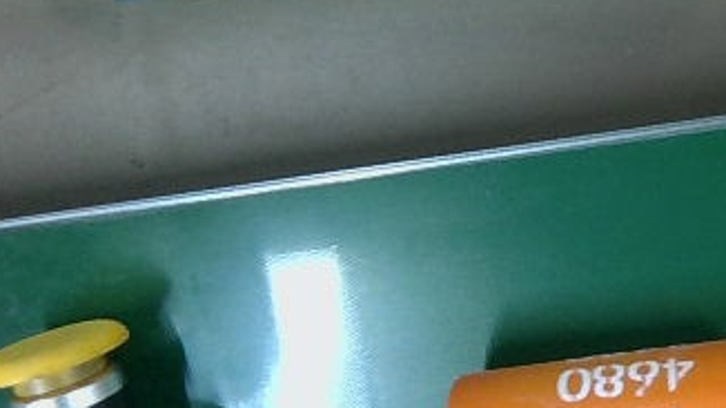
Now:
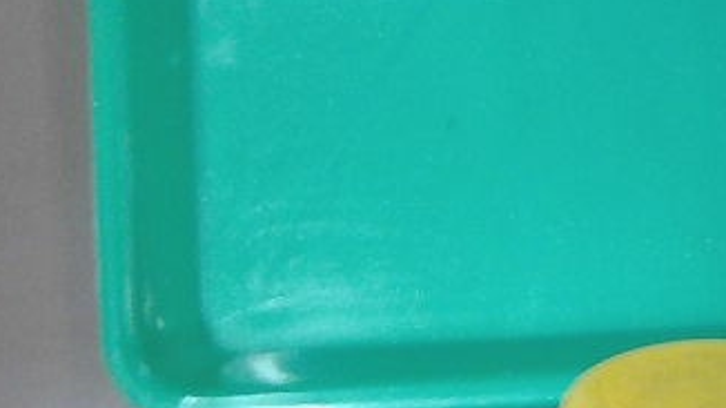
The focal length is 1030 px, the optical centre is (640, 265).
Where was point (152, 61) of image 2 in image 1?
out of view
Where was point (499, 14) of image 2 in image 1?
out of view
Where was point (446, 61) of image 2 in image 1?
out of view
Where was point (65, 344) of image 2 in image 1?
out of view
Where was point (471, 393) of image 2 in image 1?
out of view
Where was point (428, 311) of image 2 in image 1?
out of view
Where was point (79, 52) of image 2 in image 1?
out of view
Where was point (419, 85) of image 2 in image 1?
out of view
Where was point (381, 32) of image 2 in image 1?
out of view
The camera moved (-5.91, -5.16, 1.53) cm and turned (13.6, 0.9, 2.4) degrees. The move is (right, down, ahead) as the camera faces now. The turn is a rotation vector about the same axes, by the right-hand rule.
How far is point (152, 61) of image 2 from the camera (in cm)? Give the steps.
Match in image 1: out of view, so can't triangulate
Depth ≈ 31.9 cm
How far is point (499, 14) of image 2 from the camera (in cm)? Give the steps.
Match in image 1: out of view, so can't triangulate
Depth ≈ 33.2 cm
